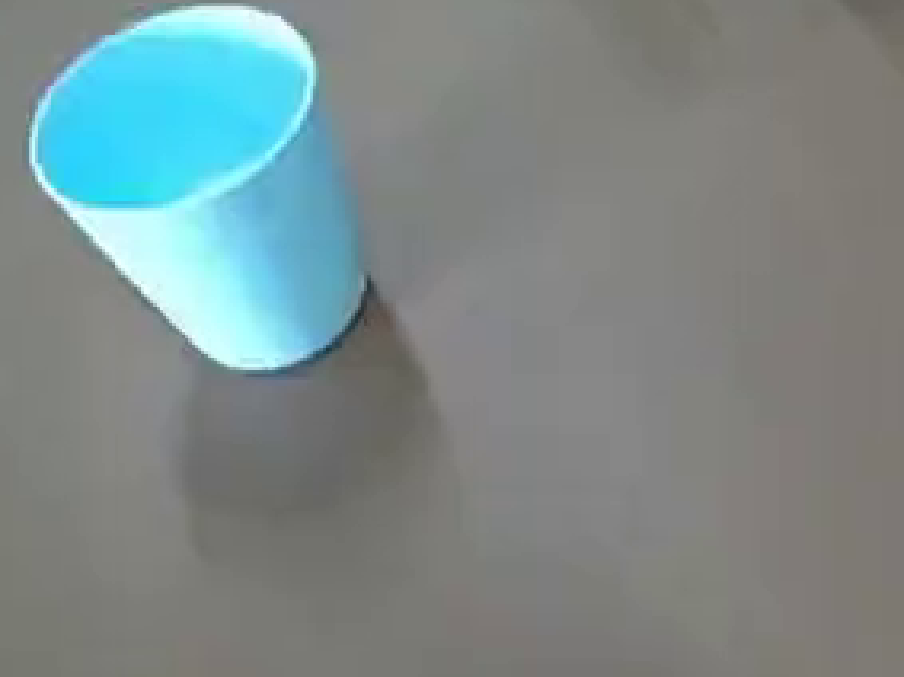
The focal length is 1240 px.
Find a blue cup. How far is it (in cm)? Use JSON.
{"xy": [180, 138], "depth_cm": 35.9}
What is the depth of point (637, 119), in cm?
40.7
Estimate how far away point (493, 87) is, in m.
0.43
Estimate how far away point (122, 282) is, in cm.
40.0
